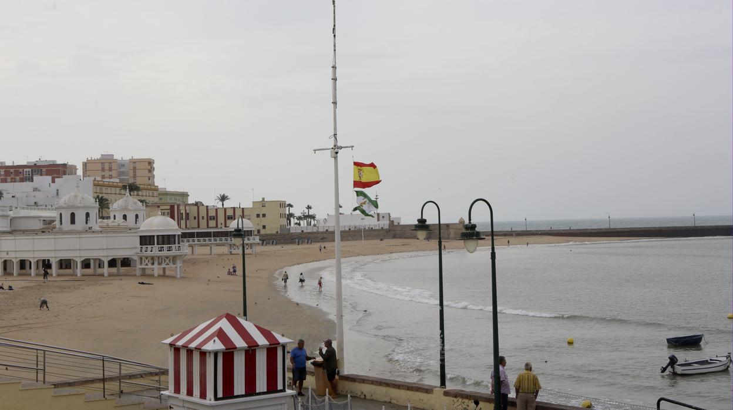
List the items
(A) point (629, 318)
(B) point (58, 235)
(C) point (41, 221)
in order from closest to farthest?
(A) point (629, 318) < (B) point (58, 235) < (C) point (41, 221)

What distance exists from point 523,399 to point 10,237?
2040 inches

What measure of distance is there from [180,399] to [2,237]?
51.4 meters

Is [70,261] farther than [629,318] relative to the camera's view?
Yes

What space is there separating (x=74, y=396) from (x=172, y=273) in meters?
49.1

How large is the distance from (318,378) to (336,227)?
11.8 ft

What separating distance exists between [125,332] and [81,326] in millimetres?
2030

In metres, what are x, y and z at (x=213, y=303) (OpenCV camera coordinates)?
(-9.04, 5.85, 42.19)

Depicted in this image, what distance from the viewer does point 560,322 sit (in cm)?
4103

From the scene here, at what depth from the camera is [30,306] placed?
35.8 meters

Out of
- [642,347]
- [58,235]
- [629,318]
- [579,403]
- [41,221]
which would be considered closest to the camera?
[579,403]

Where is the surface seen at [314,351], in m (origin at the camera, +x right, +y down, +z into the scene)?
(-2.10, 5.92, 28.83)

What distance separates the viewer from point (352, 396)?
16141 millimetres

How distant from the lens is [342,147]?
60.4 ft

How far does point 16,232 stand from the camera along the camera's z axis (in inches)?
2712

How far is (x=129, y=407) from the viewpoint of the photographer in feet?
43.3

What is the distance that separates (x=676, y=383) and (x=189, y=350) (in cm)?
2039

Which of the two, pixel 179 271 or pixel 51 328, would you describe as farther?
pixel 179 271

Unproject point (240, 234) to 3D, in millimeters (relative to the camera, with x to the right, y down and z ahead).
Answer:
(-3910, 920, 22156)

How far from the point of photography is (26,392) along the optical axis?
12.5 meters

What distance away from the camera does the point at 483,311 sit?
148 feet

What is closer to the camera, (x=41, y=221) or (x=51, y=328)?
(x=51, y=328)

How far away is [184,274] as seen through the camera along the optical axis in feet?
201
